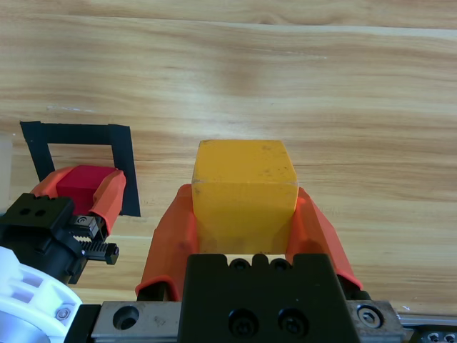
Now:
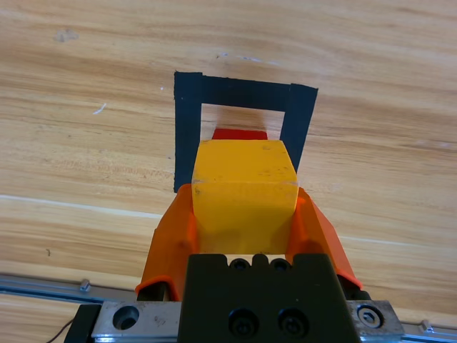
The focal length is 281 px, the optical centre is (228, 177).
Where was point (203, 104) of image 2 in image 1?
[48, 144]
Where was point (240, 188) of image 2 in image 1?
moved
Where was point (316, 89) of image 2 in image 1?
[128, 127]
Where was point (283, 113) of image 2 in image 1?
[110, 146]
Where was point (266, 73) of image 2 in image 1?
[87, 118]
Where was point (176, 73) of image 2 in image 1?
[21, 122]
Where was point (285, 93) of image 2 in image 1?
[106, 132]
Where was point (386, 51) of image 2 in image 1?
[169, 95]
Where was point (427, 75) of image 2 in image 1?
[206, 110]
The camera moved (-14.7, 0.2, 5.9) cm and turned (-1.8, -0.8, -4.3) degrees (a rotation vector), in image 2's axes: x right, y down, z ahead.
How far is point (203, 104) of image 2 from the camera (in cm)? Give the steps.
In image 1: (48, 144)
Lens distortion: small
Corrected for the turn = (48, 144) rotated by (1.8, 0.8, 4.3) degrees = (56, 122)
Disparity in x = 56 − 203 = -147 px
Pixels from centre = 56 − 228 = -172 px
Depth = (focal length × move right − pixels from centre × move ahead) ÷ disparity = (281 × (-14.7) − (-172) × 5.9) ÷ (-147) = (-4130.7 − (-1014.8)) ÷ (-147) = -3115.9 ÷ (-147) = 21.2 cm
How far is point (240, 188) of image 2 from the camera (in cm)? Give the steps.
In image 1: it moved, so can't triangulate
Estimated depth ≈ 11.4 cm
